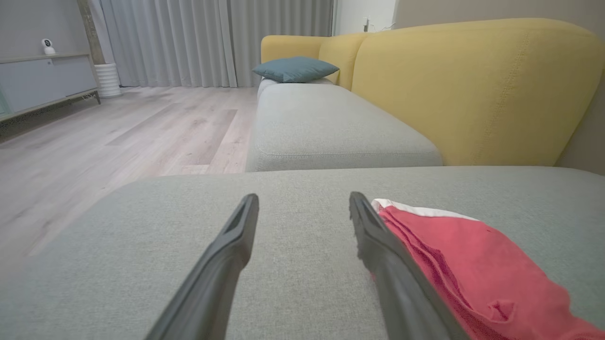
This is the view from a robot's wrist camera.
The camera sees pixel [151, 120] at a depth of 1.901 m.
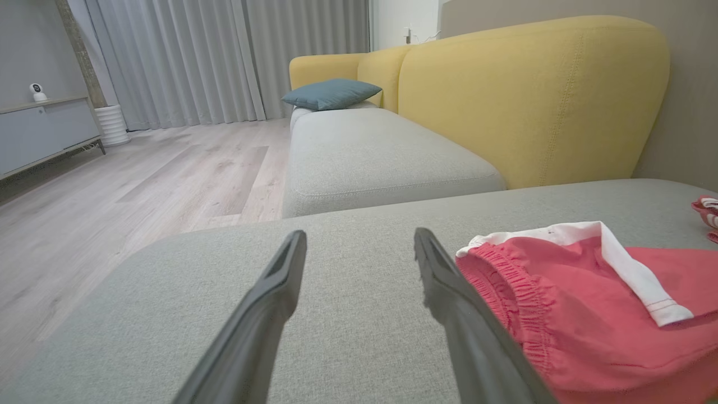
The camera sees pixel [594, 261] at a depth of 0.254 m.
